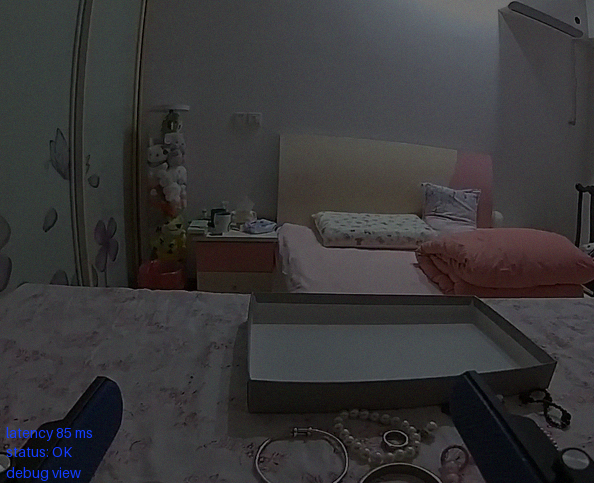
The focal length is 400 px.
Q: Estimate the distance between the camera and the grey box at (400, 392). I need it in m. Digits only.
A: 0.32
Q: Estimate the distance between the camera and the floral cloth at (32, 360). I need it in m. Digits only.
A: 0.34
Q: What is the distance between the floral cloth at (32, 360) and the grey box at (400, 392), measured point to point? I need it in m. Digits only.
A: 0.38
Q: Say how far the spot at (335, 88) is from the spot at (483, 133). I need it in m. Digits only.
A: 1.11
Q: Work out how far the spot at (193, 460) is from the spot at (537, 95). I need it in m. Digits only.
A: 3.25
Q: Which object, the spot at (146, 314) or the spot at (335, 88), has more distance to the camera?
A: spot at (335, 88)
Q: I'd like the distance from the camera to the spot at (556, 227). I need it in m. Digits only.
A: 2.75
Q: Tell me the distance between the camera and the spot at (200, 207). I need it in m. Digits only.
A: 2.42
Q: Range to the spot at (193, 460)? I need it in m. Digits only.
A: 0.25
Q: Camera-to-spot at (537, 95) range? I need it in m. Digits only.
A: 2.51
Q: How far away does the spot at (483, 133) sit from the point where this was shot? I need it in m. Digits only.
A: 2.52
